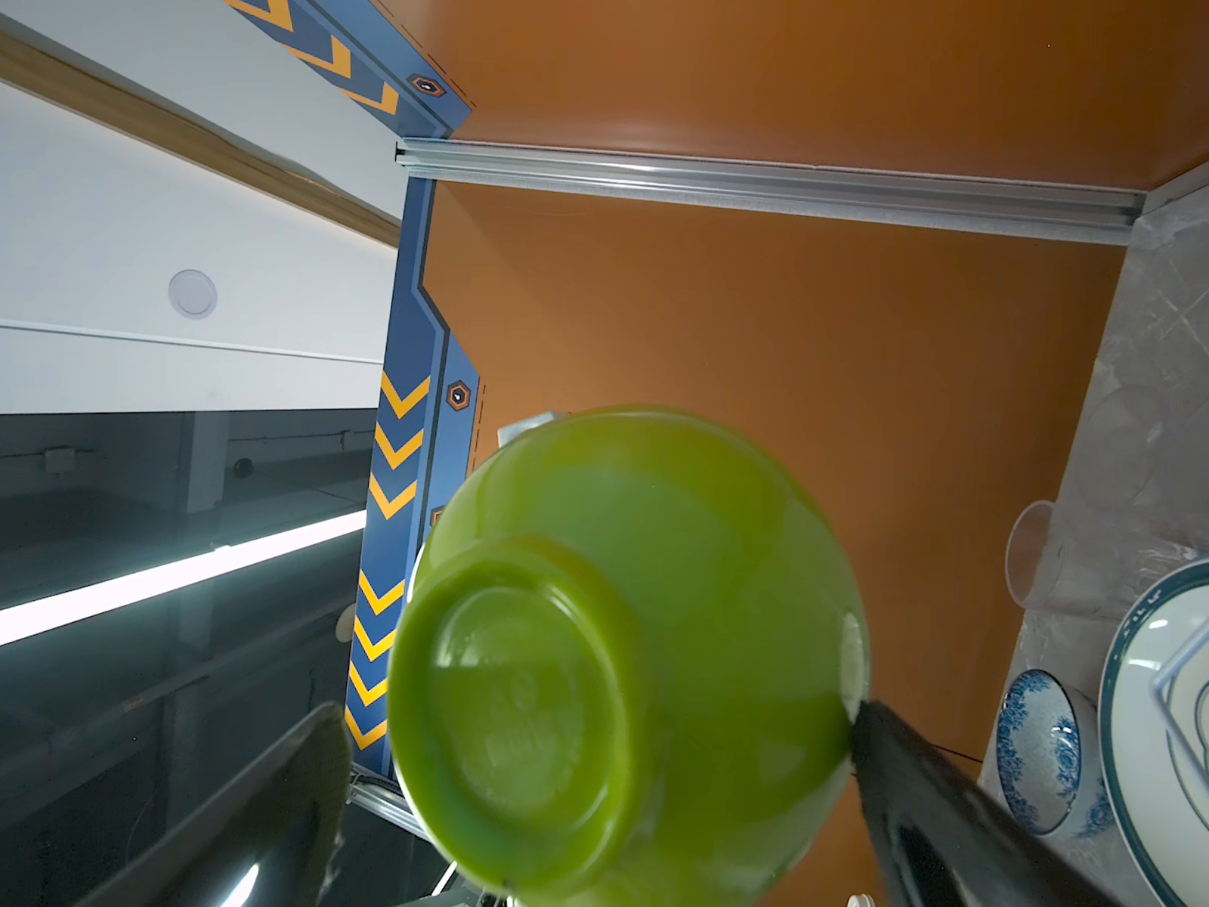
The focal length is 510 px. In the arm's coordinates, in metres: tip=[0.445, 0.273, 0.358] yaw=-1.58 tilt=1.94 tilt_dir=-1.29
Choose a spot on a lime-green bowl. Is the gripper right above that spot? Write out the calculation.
Lime-green bowl: at (628, 663)
Going straight down, the gripper lands at: (763, 809)
Gap right in the picture ≈ 0.000 m
Gap up in the picture ≈ -0.029 m (measured parallel to the ground, though from here the point appears above the landing spot)
Picture right, in the arm's axes = (cos(yaw), sin(yaw)) = (cos(-1.58), sin(-1.58)) = (-0.009, -1.000)
Picture up, in the arm's axes = (-sin(yaw), cos(yaw)) = (1.000, -0.009)
Move = gap right × picture right + gap up × picture up = 0.000 × (-0.009, -1.000) + (-0.029) × (1.000, -0.009) = (-0.029, 0.000) m
Target = tip + move = (0.445, 0.273) + (-0.029, 0.000) = (0.416, 0.273) m
Length of the move = √((-0.029)² + 0.000²) = 0.029 m
Lined up (within 0.02 m)? 0.029 ≥ 0.02, so no
